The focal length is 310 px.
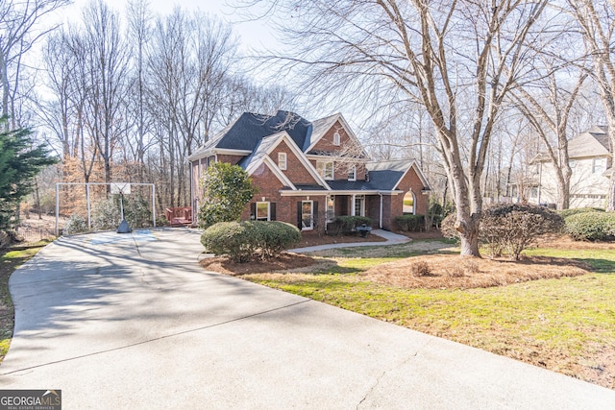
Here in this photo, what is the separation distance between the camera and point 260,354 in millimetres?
3678

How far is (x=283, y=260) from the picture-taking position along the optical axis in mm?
10102

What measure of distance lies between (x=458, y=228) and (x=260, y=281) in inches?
243

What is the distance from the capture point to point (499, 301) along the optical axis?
5422 millimetres

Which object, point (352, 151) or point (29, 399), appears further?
point (352, 151)

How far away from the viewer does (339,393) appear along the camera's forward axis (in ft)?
9.57

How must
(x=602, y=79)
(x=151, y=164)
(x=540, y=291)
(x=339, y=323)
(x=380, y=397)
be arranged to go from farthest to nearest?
(x=151, y=164) → (x=602, y=79) → (x=540, y=291) → (x=339, y=323) → (x=380, y=397)

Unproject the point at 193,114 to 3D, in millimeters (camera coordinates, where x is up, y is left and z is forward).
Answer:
(8334, 10506, 28234)

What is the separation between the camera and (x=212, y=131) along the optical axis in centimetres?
3109

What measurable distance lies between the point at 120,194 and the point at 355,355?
1926 centimetres

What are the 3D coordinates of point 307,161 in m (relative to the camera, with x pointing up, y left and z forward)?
(2.61, -0.03, 18.45)

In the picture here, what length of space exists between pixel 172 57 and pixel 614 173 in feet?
106

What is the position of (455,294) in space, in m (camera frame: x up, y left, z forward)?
(-1.75, -2.89, 6.00)

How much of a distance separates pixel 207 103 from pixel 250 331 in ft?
93.1

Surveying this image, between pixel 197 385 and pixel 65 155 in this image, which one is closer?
pixel 197 385

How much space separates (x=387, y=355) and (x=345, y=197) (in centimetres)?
1855

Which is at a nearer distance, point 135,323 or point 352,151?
point 135,323

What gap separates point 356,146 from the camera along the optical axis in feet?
35.6

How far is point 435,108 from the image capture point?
8.84 meters

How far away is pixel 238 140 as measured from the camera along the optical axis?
19.2 metres

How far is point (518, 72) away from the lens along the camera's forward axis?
28.9 feet

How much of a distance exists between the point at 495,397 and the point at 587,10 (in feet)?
46.5

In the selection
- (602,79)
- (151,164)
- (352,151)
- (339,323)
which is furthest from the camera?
(151,164)
